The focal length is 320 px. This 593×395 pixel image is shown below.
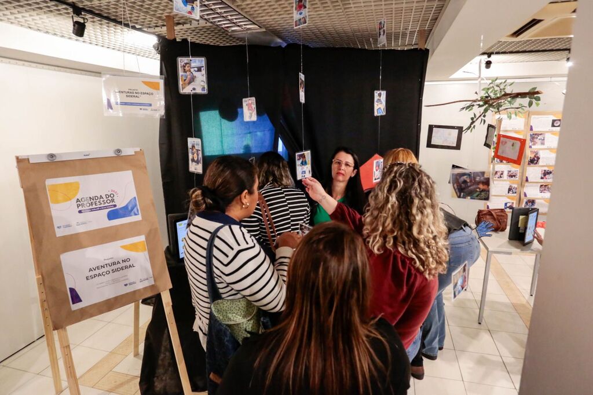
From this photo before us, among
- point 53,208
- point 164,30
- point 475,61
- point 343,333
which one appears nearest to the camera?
point 343,333

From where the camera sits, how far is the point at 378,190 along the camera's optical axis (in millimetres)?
1467

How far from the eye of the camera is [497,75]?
4441mm

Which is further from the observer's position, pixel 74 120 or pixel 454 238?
pixel 74 120

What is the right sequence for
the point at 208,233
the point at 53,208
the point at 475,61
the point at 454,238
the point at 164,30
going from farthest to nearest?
the point at 475,61 > the point at 164,30 > the point at 454,238 > the point at 53,208 > the point at 208,233

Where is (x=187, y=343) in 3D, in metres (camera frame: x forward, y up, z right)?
(1.99, -0.89, -0.67)

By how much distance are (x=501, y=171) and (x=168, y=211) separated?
16.1ft

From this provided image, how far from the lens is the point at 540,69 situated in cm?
441

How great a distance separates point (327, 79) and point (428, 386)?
249cm

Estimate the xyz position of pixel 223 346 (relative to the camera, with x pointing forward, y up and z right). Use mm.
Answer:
(1208, -553, -271)

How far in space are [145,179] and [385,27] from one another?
2.00 m

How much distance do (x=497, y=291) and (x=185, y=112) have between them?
3643 millimetres

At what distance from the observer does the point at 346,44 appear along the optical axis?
3014 millimetres

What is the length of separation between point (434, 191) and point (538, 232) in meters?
2.27

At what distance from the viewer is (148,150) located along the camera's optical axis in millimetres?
3809

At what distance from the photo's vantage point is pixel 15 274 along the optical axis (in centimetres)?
263

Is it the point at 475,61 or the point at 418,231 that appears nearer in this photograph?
the point at 418,231

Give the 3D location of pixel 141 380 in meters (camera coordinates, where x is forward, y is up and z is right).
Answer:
(1.97, -1.11, -0.95)

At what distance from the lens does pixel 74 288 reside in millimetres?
1625

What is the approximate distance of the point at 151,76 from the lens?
6.92 ft

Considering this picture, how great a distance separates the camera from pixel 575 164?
950 millimetres

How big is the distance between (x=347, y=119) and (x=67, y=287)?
92.0 inches

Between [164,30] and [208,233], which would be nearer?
[208,233]
